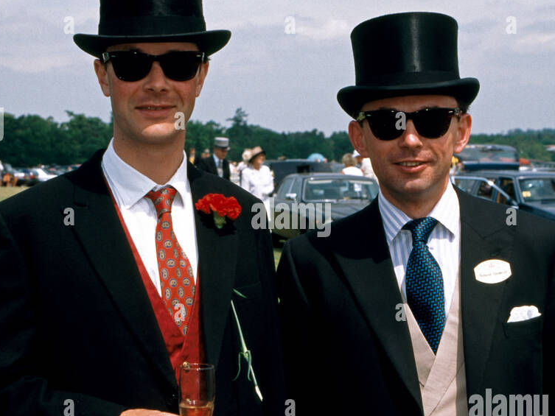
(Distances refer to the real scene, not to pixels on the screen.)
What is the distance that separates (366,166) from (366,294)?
2093cm

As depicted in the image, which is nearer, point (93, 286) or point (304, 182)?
point (93, 286)

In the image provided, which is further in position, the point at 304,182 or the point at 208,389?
the point at 304,182

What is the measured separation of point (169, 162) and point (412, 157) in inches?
28.7

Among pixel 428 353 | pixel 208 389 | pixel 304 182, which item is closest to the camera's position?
pixel 208 389

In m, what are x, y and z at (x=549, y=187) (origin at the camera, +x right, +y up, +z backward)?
(5.67, 0.43, -19.74)

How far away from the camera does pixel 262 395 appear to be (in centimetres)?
274

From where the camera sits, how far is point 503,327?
2.83 m

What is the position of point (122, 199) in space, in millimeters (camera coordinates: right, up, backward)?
(-450, 23, -2771)

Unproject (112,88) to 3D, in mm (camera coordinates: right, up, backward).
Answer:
(-475, 343, -2761)

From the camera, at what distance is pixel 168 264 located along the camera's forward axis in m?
2.72

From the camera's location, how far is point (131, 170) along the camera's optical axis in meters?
2.76

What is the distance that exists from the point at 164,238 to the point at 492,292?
998mm

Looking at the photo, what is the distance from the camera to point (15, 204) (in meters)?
2.64

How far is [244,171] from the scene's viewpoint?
22.0 metres

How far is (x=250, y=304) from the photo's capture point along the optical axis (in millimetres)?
2778

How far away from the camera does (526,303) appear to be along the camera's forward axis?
2.89 metres

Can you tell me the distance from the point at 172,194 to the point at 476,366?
102cm

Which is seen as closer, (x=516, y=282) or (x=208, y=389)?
(x=208, y=389)

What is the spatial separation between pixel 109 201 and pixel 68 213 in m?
0.12

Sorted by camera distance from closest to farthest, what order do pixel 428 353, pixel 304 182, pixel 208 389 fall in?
pixel 208 389 → pixel 428 353 → pixel 304 182

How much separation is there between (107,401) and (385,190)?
108 cm

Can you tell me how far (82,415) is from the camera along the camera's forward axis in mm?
2446
